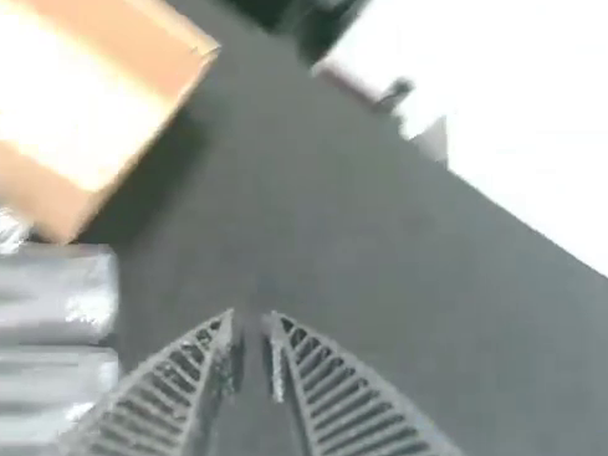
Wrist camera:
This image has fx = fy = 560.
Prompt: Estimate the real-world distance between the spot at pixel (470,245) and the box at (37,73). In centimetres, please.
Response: Around 32.3 centimetres.

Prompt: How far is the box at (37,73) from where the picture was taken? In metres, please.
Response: Around 0.307 metres.

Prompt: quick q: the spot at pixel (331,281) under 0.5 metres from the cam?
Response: Yes.

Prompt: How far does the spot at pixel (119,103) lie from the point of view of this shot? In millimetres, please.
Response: Around 326 millimetres.

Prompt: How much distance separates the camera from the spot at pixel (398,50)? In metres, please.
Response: Around 1.647 metres.

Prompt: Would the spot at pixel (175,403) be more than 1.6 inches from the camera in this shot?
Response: Yes.

